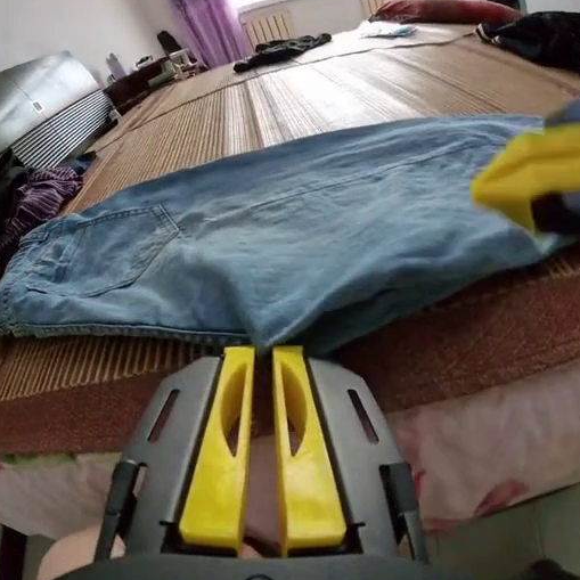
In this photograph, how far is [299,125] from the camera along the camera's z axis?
2.489ft

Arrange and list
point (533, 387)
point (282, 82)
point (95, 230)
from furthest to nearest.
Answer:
point (282, 82) → point (95, 230) → point (533, 387)

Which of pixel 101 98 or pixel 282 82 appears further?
pixel 101 98

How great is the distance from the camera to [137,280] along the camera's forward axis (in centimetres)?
44.2

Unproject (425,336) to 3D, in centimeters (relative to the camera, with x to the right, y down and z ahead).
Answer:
(12.9, 4.0, 29.0)

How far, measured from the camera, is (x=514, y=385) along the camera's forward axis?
0.244m

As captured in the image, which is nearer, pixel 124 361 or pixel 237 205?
pixel 124 361

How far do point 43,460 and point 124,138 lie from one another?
4.782 ft

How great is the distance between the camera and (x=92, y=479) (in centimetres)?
29.0

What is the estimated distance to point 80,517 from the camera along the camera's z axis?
1.047 ft

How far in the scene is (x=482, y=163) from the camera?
415 millimetres

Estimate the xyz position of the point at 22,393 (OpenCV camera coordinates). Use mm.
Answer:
(-413, 144, 368)

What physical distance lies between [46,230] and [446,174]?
30.80 inches

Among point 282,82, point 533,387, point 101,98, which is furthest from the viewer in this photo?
point 101,98

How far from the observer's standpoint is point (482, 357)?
0.866ft

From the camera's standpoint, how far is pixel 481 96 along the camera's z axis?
2.285 ft

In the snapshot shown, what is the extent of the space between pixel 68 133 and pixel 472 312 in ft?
8.674

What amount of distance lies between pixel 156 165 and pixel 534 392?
977 millimetres

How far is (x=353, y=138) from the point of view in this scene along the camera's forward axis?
1.909 ft

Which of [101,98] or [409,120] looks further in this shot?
[101,98]

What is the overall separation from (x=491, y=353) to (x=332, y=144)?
1.550 ft

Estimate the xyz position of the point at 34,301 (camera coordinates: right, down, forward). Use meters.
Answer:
(-0.392, 0.002, 0.402)

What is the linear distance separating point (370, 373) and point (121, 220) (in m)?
0.534
